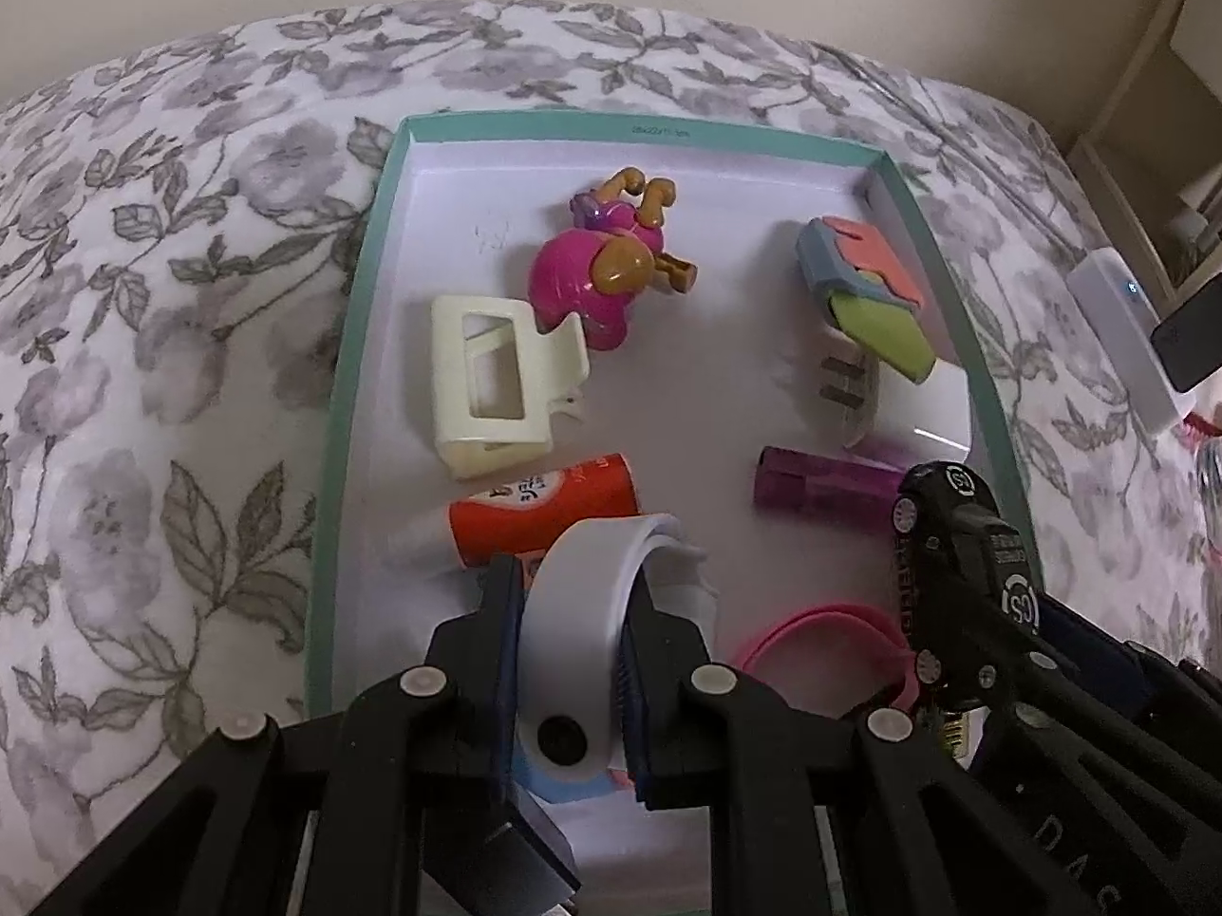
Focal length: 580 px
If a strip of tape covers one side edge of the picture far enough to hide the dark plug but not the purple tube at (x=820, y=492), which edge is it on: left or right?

left

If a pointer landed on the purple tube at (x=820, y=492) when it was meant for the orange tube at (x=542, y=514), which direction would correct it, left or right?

left

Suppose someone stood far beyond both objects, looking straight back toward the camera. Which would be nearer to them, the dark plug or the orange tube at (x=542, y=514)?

the orange tube

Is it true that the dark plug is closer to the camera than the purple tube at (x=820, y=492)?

yes

